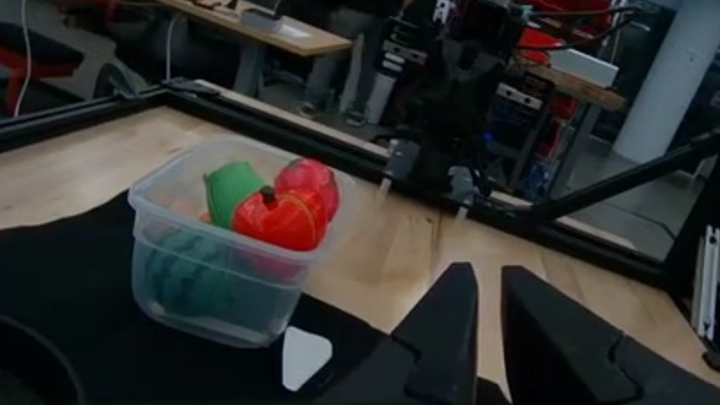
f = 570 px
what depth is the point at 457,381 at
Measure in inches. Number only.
2.5
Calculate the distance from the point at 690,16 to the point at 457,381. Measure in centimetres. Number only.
543.5
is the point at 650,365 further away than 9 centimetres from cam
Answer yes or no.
No
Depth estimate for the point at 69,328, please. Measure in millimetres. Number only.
351
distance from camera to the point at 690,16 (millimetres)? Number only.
4458
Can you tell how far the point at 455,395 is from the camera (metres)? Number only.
0.062
